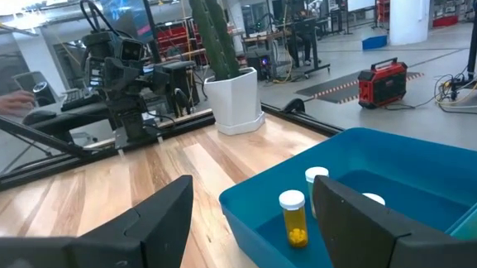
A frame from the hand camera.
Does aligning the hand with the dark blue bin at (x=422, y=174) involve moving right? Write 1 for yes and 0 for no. 1
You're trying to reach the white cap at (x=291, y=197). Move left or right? right
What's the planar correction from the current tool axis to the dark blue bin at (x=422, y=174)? right: 24.5 centimetres; down: 10.7 centimetres
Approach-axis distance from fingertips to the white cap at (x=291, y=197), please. approx. 15.0 centimetres
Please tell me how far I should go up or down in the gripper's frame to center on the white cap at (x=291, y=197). down: 10.3 centimetres
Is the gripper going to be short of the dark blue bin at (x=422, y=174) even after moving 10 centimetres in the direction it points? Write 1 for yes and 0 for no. 1
